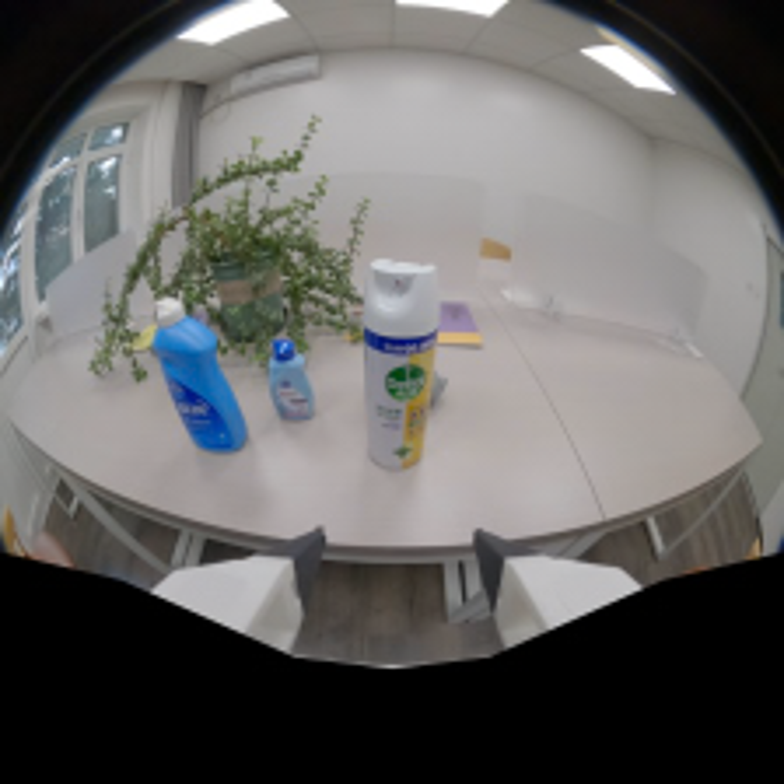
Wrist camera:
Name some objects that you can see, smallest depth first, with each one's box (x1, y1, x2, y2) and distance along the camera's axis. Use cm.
white spray can: [364, 259, 441, 469], 22.4 cm
blue detergent bottle: [154, 298, 248, 452], 28.3 cm
small blue bottle: [270, 340, 315, 420], 36.2 cm
green potted plant: [91, 116, 368, 382], 46.3 cm
purple notebook: [438, 301, 483, 346], 60.1 cm

